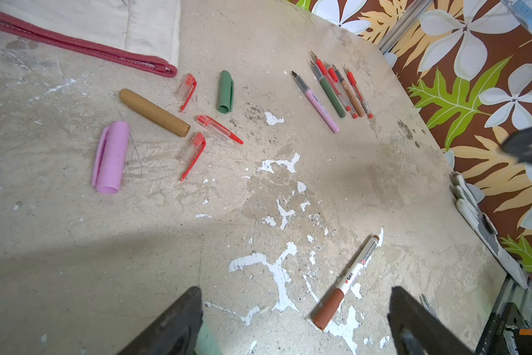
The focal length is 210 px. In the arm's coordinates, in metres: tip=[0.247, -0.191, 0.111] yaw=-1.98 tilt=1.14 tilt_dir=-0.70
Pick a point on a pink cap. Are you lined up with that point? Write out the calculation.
Pink cap: pixel (111, 153)
Spot straight below the gripper: (231, 313)
Gap right in the picture ≈ -0.112 m
Gap up in the picture ≈ 0.095 m
Picture right, in the arm's axes = (cos(yaw), sin(yaw)) = (cos(-1.98), sin(-1.98)) = (-0.398, -0.917)
Picture up, in the arm's axes = (-sin(yaw), cos(yaw)) = (0.917, -0.398)
Move = gap right · picture right + gap up · picture up = -0.112 · (-0.398, -0.917) + 0.095 · (0.917, -0.398) = (0.132, 0.065) m
New position = tip + move = (0.247, -0.191) + (0.132, 0.065) = (0.379, -0.126) m
Distance to move = √(0.132² + 0.065²) = 0.147 m
Lined up (within 0.02 m)? 0.147 ≥ 0.02, so no
